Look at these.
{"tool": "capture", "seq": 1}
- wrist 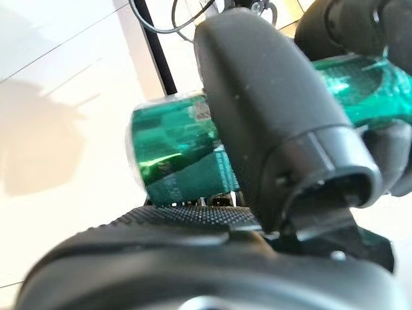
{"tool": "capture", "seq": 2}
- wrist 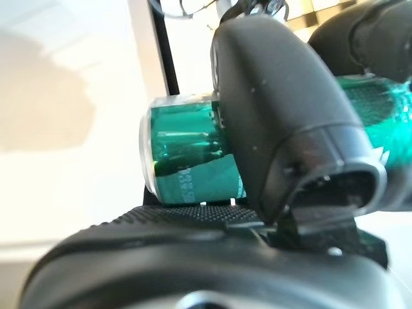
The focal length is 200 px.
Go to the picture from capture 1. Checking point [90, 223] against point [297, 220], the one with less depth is point [297, 220].
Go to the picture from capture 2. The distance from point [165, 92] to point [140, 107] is 5 cm.
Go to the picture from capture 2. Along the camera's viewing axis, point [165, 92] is 33 cm out.
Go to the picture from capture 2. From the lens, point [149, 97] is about 33 cm away.
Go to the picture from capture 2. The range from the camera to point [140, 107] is 34 cm.
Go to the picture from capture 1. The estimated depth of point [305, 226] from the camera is 6 cm.
